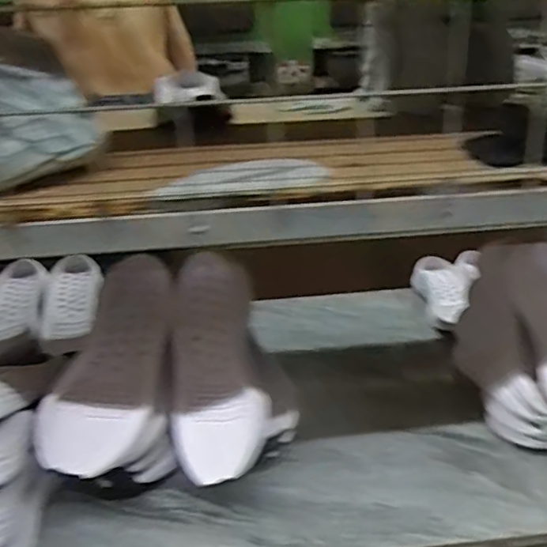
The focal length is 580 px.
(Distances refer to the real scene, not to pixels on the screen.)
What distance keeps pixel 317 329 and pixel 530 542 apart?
0.529 meters

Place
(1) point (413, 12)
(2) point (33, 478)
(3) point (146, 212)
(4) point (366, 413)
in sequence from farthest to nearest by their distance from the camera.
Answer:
(4) point (366, 413), (1) point (413, 12), (2) point (33, 478), (3) point (146, 212)

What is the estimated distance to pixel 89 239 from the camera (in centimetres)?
45.2

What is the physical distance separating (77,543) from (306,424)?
19.91 inches

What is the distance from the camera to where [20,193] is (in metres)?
0.493

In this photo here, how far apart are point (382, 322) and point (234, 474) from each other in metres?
0.579

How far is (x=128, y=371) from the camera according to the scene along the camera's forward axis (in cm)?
69.6

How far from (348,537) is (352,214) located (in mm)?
377

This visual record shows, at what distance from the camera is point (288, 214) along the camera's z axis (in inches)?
18.02

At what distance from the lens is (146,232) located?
45.3cm

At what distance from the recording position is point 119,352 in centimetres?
69.6

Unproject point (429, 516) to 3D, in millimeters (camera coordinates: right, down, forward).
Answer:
(176, 275, 654)

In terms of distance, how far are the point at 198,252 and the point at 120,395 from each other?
0.204 m

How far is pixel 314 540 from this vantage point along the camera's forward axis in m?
0.626

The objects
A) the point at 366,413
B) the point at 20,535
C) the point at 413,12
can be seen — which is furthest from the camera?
the point at 366,413

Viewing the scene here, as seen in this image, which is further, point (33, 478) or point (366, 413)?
point (366, 413)

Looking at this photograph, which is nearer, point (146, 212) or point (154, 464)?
point (146, 212)

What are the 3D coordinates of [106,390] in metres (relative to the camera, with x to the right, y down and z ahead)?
(-0.197, 0.138, 0.682)

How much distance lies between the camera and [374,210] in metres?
0.463

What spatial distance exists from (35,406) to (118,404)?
9.0 cm

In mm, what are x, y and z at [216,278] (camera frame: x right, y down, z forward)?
(-75, 7, 765)

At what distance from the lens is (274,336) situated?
1.059 meters

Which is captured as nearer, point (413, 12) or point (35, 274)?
point (413, 12)
